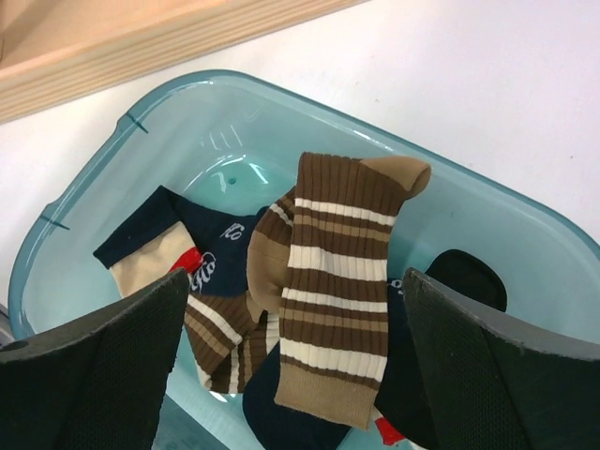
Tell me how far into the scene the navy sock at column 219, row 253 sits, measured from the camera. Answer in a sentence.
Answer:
That's 29.2 cm.
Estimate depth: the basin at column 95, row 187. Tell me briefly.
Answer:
28.7 cm, roughly.
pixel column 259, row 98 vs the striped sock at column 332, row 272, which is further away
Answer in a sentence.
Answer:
Pixel column 259, row 98 is the more distant one.
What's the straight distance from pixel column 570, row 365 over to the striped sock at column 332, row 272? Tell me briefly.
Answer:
approx 18.2 cm
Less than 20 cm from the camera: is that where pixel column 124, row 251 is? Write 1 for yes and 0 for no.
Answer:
0
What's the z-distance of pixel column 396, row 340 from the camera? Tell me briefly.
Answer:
Close to 23.9 cm.
